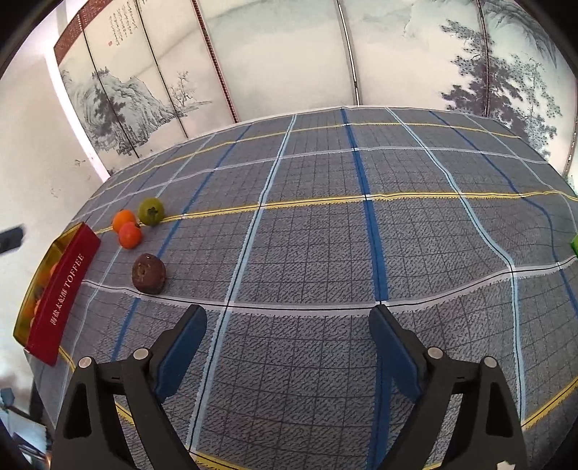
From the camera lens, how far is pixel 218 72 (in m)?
0.66

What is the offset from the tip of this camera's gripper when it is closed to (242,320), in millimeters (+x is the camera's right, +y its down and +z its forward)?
(-32, 15, 16)

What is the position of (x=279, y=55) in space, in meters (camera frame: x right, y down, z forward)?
(-0.030, -0.687, 0.589)

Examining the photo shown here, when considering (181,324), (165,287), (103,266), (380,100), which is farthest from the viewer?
(380,100)

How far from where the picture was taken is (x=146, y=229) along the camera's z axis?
0.26 meters

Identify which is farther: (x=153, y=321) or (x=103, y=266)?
(x=103, y=266)

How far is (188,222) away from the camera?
0.24 metres

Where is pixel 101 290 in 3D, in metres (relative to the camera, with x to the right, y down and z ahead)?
(-0.233, 0.057, 0.202)

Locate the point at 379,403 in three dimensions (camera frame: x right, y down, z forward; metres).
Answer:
(0.049, 0.084, 0.090)

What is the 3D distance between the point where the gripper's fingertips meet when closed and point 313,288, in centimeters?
2.8

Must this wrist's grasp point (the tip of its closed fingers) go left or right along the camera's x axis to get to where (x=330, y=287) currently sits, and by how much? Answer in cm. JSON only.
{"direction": "right", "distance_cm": 2.8}

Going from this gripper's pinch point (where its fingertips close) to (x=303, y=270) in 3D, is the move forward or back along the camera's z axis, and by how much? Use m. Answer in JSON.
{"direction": "forward", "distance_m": 0.033}

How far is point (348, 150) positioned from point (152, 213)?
26.9 cm

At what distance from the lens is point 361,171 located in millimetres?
232

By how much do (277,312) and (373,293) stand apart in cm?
6.5

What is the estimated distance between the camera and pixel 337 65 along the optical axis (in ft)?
1.91

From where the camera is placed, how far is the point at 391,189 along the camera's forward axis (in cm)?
20.1

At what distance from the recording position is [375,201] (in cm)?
19.3

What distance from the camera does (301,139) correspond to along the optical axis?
1.083 ft

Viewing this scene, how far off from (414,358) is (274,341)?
89 millimetres

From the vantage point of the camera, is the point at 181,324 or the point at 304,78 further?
the point at 304,78

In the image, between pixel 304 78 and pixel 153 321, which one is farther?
pixel 304 78

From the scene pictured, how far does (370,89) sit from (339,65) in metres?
0.14

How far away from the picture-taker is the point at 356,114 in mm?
379

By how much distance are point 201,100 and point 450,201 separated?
42.84 inches

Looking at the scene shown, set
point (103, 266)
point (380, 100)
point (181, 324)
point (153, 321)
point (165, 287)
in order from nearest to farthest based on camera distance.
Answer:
point (181, 324), point (153, 321), point (165, 287), point (103, 266), point (380, 100)

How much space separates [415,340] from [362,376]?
4.8 centimetres
